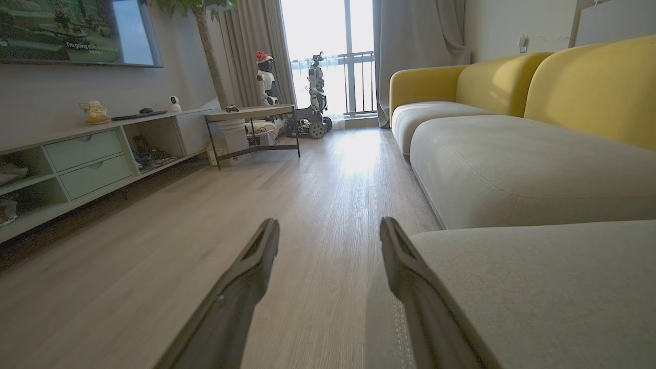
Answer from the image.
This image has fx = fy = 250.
* **the low media cabinet near (93, 153)-the seat near (538, 287) closer to camera:** the seat
* **estimated depth of the spot at pixel (524, 105):** 1.41 metres
* **the spot at pixel (219, 119) z-depth:** 2.08 metres
* **depth of the spot at pixel (215, 233):** 1.16 metres
* **farther one between the spot at pixel (127, 245) and the spot at pixel (572, 42):** the spot at pixel (572, 42)
* **sensor-to-spot at pixel (149, 224) distance:** 1.33 metres
* **the spot at pixel (422, 180) z-depth:** 1.19 metres
